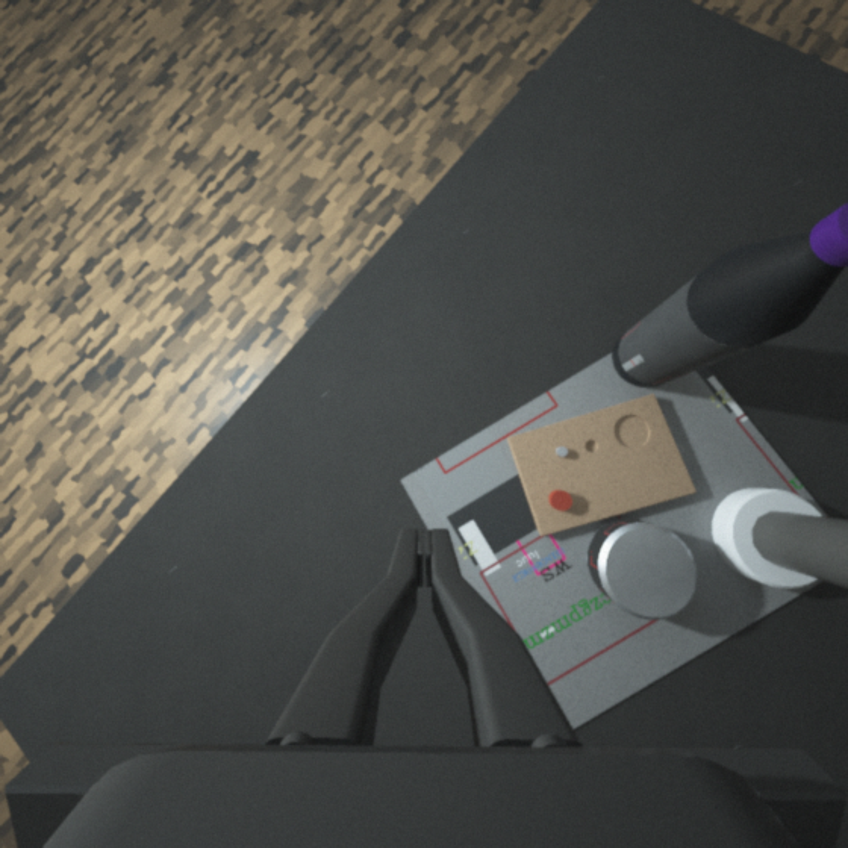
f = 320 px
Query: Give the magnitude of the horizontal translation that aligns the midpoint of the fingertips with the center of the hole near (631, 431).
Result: 8.2 in.
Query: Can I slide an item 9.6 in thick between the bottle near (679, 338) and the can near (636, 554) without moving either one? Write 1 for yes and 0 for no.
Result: 0
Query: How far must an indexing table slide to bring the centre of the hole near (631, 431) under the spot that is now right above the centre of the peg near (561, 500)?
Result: 4.1 in.
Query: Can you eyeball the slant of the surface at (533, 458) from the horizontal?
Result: 0°.
